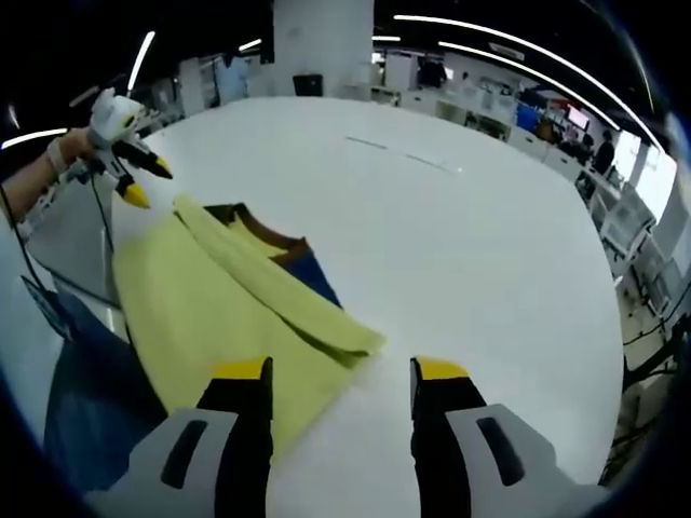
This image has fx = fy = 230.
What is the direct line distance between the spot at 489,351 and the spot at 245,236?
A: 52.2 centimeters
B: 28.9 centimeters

B

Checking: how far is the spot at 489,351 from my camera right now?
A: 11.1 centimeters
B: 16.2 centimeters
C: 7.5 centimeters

B

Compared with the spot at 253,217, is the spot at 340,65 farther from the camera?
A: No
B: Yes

B

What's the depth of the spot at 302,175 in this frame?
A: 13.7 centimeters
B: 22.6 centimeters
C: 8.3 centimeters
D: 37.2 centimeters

D

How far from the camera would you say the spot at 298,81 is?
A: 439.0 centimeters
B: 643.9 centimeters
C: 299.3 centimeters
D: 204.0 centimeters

D

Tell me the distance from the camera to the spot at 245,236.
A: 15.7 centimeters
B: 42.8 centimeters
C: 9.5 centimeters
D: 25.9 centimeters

D

